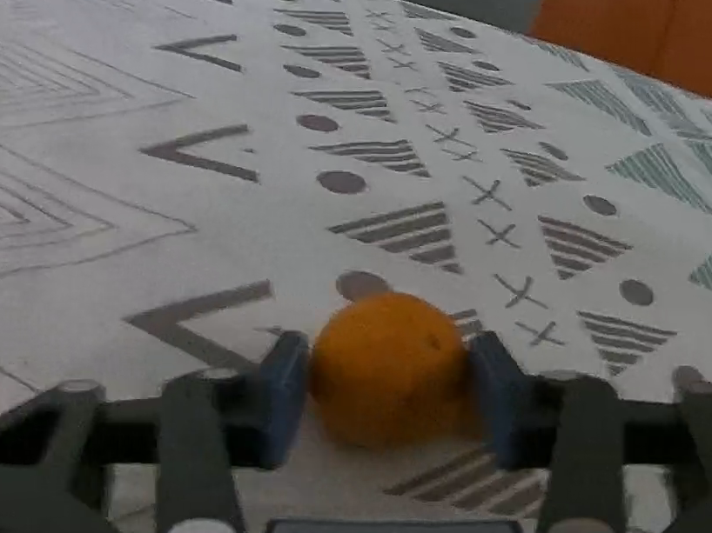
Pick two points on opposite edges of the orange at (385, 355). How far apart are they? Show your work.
Actual span ≈ 3.6 cm
Edge pixels: (376, 294), (398, 445)
Span in the image = √((398 − 376)² + (445 − 294)²) = 153 px
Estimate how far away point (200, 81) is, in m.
0.274
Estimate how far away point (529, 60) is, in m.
0.437
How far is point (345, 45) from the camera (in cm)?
35.5
